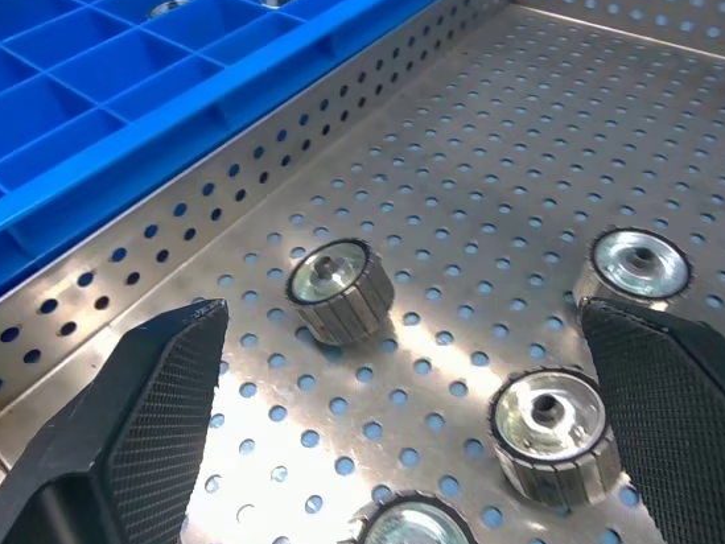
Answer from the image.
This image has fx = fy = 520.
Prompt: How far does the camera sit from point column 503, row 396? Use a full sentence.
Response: In this image, the depth of point column 503, row 396 is roughly 176 mm.

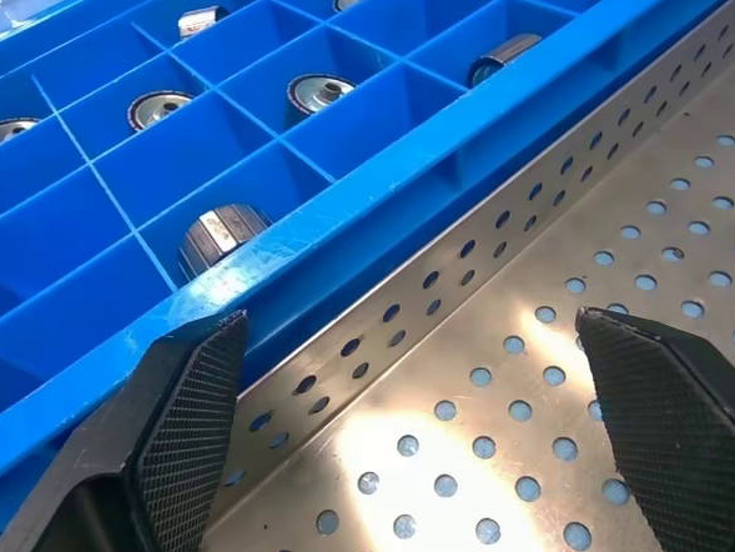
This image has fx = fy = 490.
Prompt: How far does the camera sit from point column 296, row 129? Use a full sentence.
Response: In this image, the depth of point column 296, row 129 is roughly 170 mm.

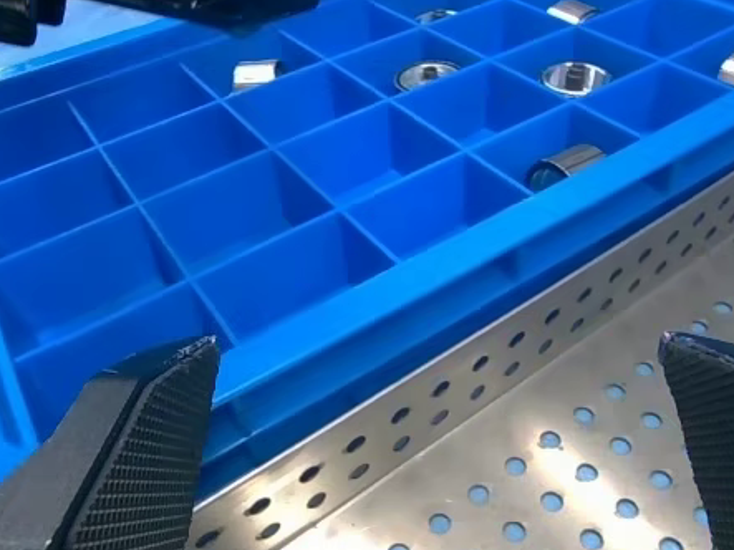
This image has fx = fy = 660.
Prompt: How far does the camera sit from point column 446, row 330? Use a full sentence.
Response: In this image, the depth of point column 446, row 330 is roughly 199 mm.

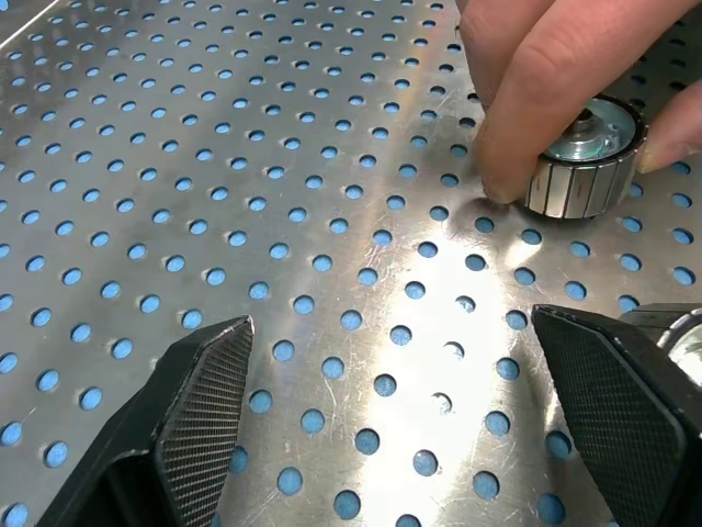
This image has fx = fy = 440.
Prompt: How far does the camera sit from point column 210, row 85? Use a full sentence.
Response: In this image, the depth of point column 210, row 85 is roughly 181 mm.

